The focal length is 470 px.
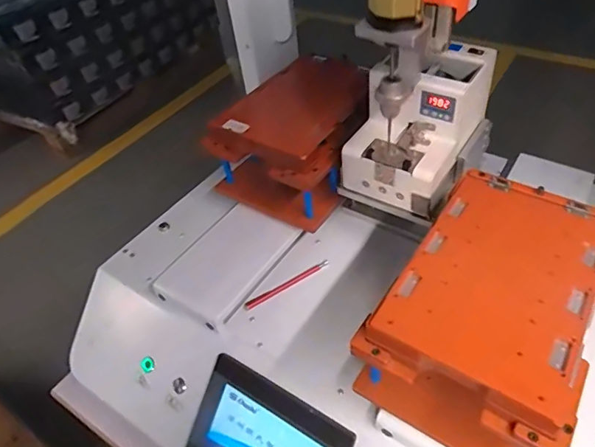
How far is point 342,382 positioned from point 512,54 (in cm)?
221.3

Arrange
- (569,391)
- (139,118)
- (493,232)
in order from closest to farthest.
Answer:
1. (569,391)
2. (493,232)
3. (139,118)

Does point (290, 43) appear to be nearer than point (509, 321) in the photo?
No

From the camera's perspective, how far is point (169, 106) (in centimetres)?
235.3

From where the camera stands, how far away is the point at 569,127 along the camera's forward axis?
2.369 m

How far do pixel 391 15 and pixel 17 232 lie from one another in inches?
70.67

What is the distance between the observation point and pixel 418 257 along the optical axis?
46.0cm

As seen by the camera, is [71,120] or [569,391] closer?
[569,391]

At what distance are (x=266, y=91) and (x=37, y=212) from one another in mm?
1500

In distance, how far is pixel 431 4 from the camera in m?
0.450

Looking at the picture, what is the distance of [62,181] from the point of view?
6.588 ft

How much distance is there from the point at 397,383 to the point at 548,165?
46.1 centimetres

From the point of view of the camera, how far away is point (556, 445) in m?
0.354

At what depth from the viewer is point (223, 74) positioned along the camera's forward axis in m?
2.616

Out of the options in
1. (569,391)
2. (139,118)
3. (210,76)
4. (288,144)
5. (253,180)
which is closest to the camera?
(569,391)

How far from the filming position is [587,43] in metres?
2.218

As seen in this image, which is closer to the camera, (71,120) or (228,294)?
(228,294)

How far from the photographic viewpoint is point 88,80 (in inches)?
82.79

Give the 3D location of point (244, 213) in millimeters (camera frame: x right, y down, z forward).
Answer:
(-81, -16, 736)

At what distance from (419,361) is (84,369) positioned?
538 mm

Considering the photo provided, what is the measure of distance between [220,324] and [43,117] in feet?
6.114

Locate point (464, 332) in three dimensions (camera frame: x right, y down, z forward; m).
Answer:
(0.144, 0.094, 0.395)

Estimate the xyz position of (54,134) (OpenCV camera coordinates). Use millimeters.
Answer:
(-994, -368, 1977)
